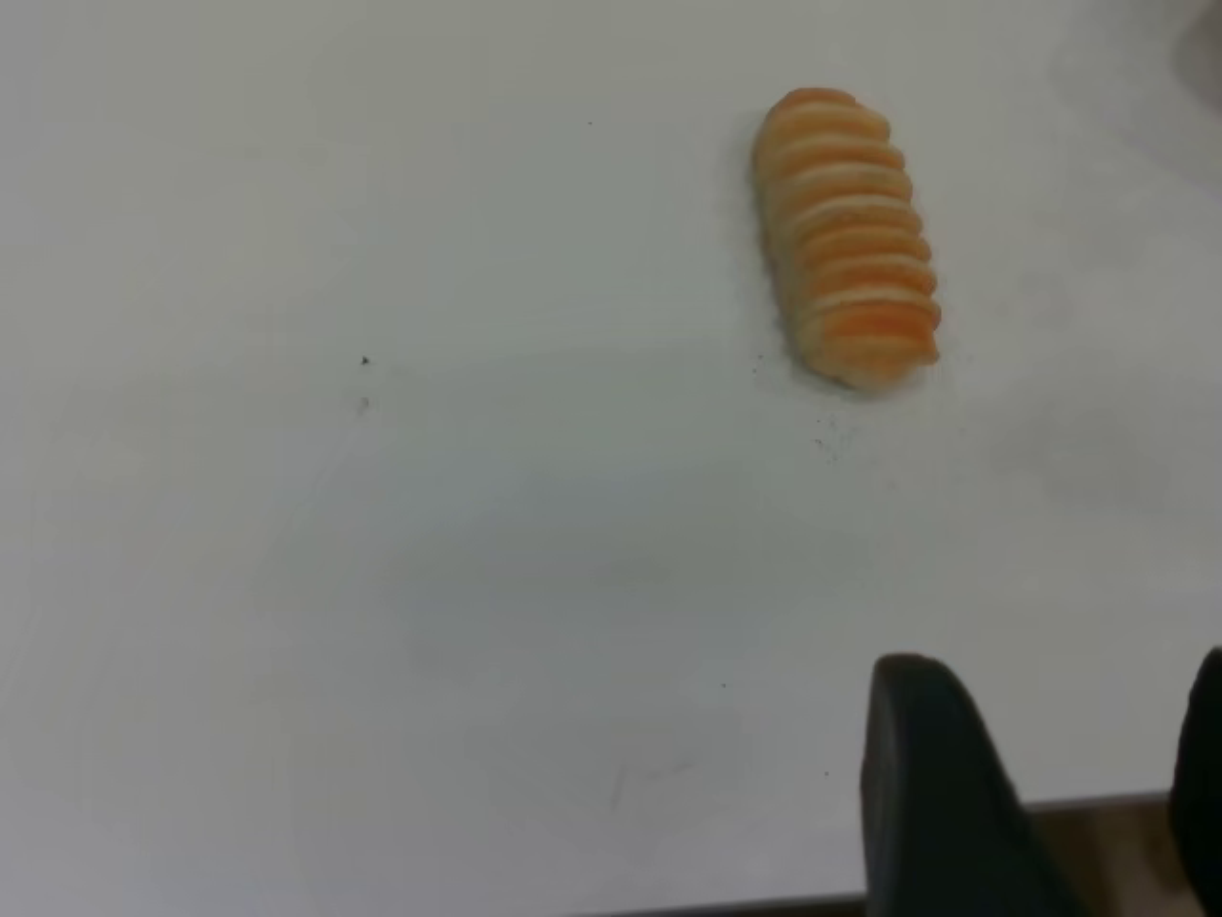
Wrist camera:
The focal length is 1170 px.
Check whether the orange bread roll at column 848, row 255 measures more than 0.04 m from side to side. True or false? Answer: true
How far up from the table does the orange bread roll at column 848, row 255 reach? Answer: It stands 0.043 m high.
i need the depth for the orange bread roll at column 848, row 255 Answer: The orange bread roll at column 848, row 255 sits about 0.477 m away.
